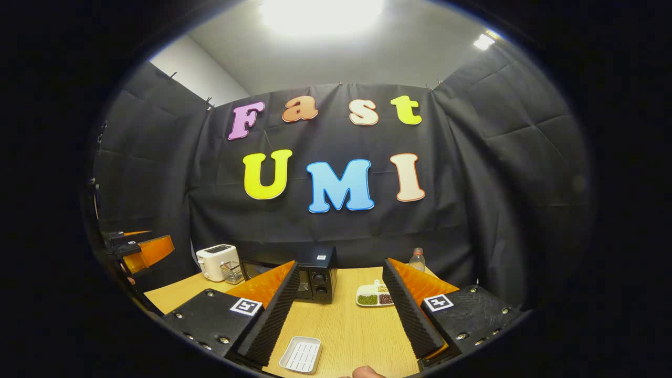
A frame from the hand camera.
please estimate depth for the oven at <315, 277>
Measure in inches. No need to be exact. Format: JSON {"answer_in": 18}
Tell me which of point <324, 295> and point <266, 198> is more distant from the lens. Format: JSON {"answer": "point <266, 198>"}
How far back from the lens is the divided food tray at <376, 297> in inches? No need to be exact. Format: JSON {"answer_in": 18}
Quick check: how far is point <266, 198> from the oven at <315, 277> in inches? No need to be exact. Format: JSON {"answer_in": 23}
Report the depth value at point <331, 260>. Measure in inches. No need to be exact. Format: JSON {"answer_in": 21}
